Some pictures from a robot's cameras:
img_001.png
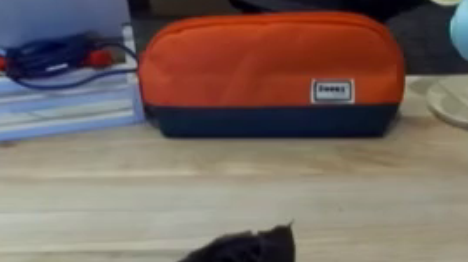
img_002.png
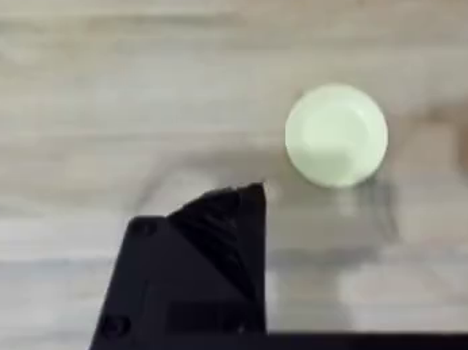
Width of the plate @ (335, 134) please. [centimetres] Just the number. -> 11.6
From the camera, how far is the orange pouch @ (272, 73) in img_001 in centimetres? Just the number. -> 54.1
